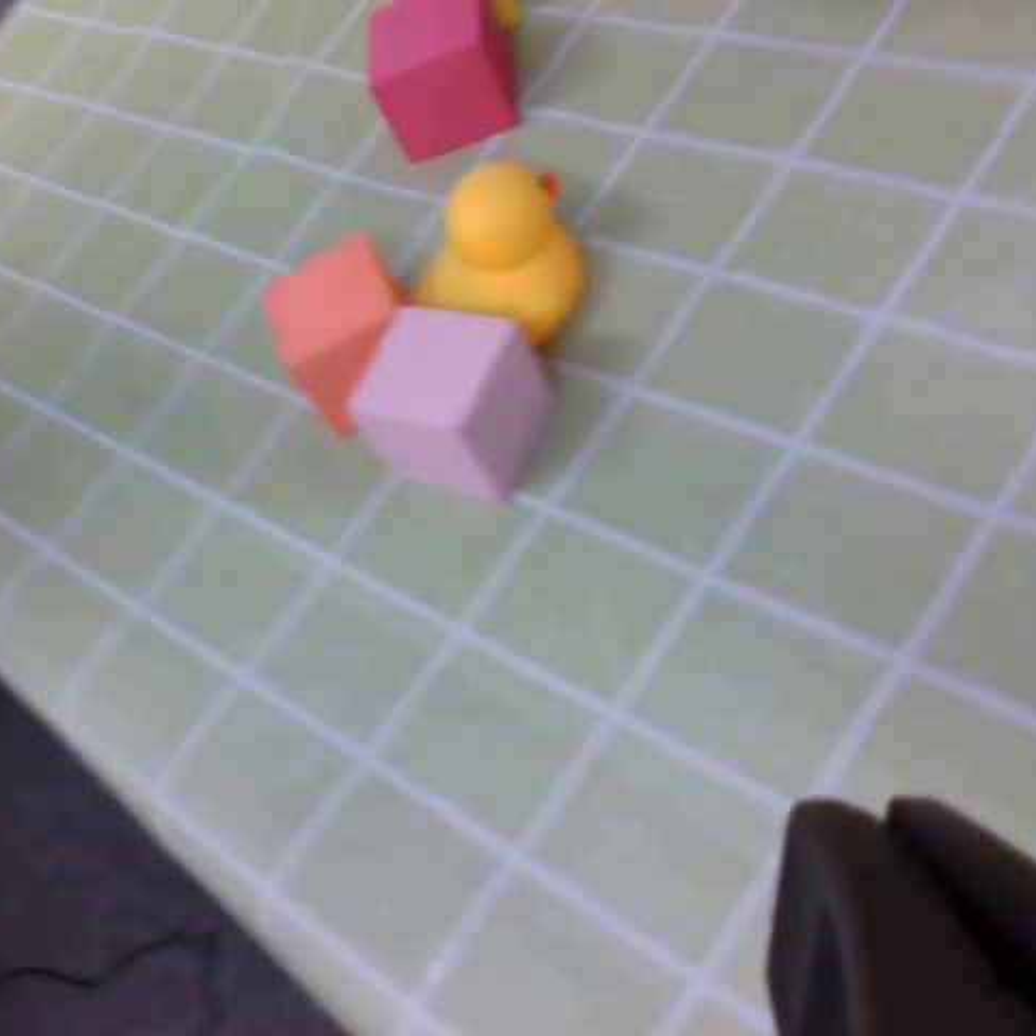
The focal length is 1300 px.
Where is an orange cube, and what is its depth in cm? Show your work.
Pixel: (333, 324)
Edges: (290, 370), (402, 301)
Apparent span = √((402 − 290)² + (370 − 301)²) = 132 px
Real span ≈ 3.7 cm
Distance from the camera = focal length × real span ÷ apparent span = 1300 × 3.7 ÷ 132 = 36.4 cm
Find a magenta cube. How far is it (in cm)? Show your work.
Pixel: (439, 76)
Edges: (367, 80), (516, 80)
Apparent span = 516 − 367 = 149 px
Real span ≈ 4.9 cm
Distance from the camera = focal length × real span ÷ apparent span = 1300 × 4.9 ÷ 149 = 42.8 cm
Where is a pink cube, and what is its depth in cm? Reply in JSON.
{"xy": [452, 398], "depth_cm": 32.9}
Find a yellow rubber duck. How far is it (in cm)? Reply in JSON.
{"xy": [510, 257], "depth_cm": 35.5}
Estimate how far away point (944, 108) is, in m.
0.356
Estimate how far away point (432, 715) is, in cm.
32.7
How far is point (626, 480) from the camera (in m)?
0.338
